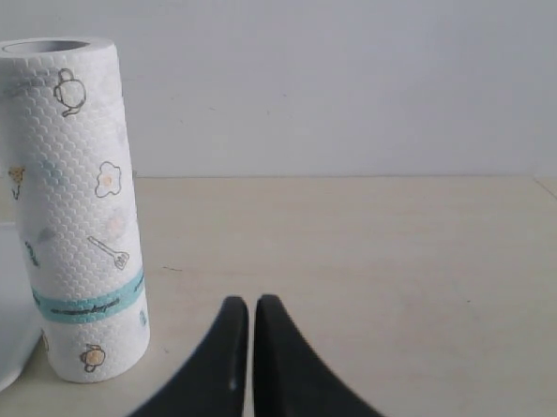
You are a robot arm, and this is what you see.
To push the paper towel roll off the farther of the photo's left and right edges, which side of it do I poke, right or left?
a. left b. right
a
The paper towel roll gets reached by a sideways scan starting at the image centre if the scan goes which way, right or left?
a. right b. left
b
